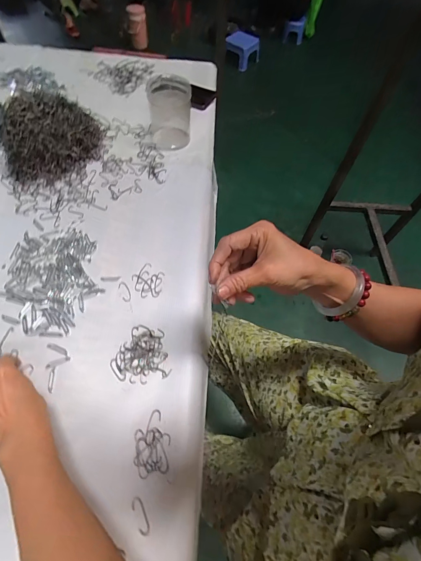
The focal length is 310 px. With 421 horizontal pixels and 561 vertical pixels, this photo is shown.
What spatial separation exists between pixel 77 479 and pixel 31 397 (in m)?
0.113

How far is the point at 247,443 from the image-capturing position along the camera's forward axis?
1.989ft

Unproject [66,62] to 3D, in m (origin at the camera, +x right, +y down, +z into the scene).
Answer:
(-0.378, -0.573, 0.807)

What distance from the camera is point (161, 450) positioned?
387mm

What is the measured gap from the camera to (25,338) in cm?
44.9

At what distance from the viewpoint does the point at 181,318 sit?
0.483 metres

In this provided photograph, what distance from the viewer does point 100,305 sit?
486mm

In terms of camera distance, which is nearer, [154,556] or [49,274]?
[154,556]

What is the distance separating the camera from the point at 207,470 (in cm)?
58.8

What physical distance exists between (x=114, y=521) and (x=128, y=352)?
196 millimetres

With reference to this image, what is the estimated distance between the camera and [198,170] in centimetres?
66.7

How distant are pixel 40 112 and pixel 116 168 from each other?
0.157m

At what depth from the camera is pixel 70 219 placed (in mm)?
565

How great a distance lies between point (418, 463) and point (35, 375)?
1.453 ft

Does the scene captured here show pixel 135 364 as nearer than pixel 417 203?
Yes

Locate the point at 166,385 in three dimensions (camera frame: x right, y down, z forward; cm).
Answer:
(-6.2, 14.6, 42.8)

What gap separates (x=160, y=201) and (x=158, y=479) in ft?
1.535

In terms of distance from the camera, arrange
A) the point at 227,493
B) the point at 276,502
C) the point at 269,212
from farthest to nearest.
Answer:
the point at 269,212 > the point at 227,493 > the point at 276,502

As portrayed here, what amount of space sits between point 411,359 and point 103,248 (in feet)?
1.578

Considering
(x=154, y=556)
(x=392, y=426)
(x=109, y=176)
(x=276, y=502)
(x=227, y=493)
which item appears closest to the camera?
(x=392, y=426)

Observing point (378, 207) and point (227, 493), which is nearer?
point (227, 493)

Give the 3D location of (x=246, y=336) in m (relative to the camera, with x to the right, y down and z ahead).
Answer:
(0.076, 0.118, 0.654)

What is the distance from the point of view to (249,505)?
0.433 m
